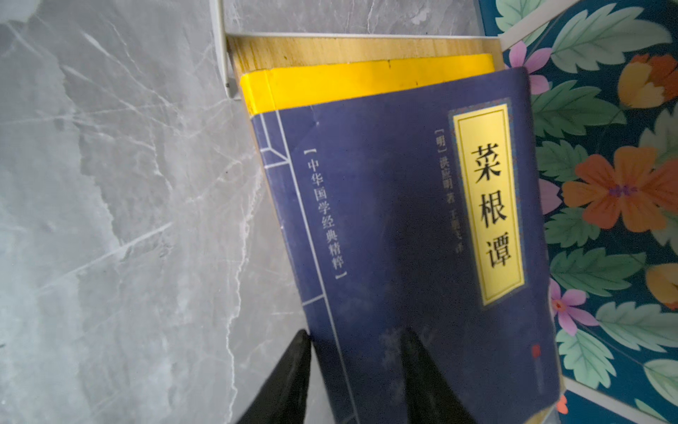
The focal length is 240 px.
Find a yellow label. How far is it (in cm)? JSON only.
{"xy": [481, 127], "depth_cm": 11.8}
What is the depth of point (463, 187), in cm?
11.7
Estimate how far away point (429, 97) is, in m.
0.107
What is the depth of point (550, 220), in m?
0.263
